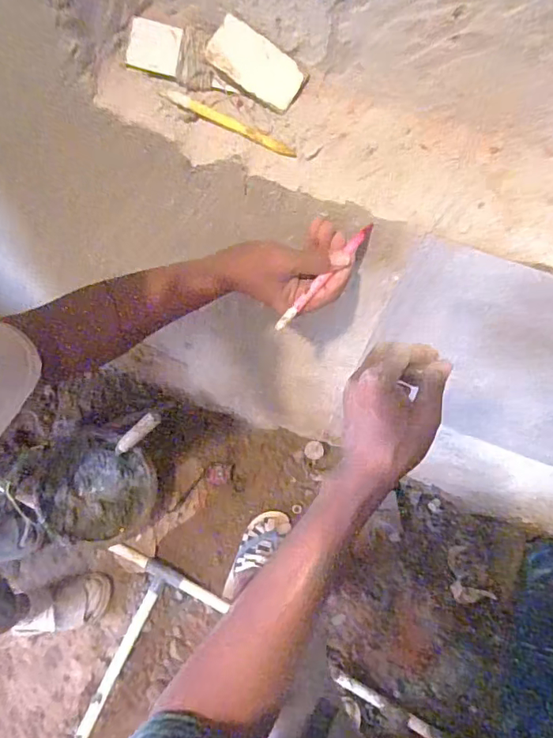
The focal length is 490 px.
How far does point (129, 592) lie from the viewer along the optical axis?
4.025 feet

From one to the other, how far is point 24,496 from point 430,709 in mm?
1105

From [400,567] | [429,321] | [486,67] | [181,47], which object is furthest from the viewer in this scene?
[400,567]

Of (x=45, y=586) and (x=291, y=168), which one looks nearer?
(x=291, y=168)

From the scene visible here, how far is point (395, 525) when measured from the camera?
1.339 meters

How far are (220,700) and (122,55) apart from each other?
55.3 cm

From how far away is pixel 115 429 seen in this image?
47.96 inches

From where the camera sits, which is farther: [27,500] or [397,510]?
[397,510]

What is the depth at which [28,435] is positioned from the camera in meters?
1.367

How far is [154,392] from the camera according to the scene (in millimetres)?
1253

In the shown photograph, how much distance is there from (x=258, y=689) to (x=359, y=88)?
1.710 feet

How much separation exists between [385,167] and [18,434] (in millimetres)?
1244

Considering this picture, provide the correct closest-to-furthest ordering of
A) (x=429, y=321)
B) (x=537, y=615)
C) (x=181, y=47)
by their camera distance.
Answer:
(x=181, y=47) → (x=429, y=321) → (x=537, y=615)

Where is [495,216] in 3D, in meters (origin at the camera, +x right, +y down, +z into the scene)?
(0.206, -0.143, 0.463)

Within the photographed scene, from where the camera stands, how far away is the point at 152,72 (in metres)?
0.477

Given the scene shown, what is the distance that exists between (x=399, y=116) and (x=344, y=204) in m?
0.107

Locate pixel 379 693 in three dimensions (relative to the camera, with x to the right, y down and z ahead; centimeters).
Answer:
(24.7, 77.7, 118.0)

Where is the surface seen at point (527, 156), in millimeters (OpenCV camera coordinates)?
(238, -202, 468)

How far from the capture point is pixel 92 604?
1.196 metres

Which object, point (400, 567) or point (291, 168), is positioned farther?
point (400, 567)

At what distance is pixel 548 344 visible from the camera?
0.523 meters

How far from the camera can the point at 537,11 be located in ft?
1.274

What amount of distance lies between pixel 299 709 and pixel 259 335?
864 mm
